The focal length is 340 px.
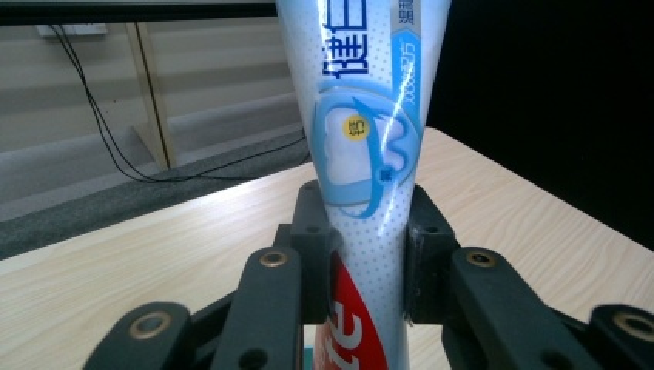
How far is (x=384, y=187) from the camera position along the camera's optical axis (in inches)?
3.19

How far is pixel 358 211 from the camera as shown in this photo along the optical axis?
0.269ft

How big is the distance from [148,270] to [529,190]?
51.3 centimetres

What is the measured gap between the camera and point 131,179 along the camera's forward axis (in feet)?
4.797

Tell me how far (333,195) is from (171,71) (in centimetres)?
147.7

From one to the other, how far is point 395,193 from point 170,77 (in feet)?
4.882

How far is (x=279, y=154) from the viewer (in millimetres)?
1847

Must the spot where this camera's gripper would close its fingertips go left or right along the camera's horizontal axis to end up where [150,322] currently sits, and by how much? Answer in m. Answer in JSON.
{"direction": "left", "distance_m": 0.040}

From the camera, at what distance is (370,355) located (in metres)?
0.087

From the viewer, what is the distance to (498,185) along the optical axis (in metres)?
0.500

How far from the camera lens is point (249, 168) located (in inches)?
67.82

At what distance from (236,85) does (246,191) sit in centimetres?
127.9

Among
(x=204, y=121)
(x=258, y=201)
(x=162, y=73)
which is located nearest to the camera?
(x=258, y=201)

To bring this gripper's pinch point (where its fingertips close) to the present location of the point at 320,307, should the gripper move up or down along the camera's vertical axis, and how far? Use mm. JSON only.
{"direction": "down", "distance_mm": 23}

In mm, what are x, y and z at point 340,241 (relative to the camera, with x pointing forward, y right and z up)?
(84, 3, -14)

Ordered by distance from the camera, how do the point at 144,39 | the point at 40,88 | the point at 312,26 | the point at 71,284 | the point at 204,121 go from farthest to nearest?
the point at 204,121 → the point at 144,39 → the point at 40,88 → the point at 71,284 → the point at 312,26

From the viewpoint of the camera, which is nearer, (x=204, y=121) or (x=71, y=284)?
(x=71, y=284)

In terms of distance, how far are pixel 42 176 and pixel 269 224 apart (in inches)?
60.05

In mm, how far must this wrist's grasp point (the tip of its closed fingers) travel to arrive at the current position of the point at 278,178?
356

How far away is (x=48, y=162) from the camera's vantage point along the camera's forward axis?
1.473 m

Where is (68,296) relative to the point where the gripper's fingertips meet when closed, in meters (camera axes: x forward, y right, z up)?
(0.180, -0.238, -0.091)

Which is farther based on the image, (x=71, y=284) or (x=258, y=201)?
(x=258, y=201)

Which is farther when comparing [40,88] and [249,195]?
[40,88]

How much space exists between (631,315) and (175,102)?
5.187 ft

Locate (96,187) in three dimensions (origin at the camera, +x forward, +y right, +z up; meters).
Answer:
(1.395, -0.969, -0.009)

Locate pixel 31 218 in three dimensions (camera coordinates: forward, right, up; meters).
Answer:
(1.231, -1.095, -0.122)

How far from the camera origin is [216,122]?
1839 mm
